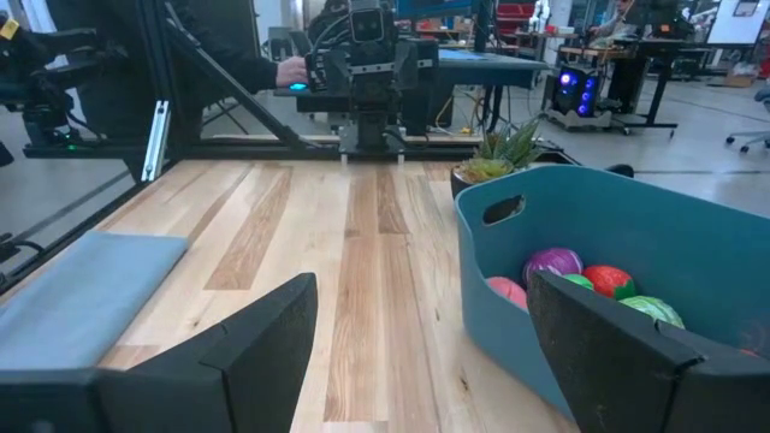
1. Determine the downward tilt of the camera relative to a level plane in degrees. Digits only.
26
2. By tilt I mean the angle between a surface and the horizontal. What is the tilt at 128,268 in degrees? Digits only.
2
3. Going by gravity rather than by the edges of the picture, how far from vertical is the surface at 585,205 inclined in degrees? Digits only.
13
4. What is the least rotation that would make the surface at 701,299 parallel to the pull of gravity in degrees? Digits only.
7
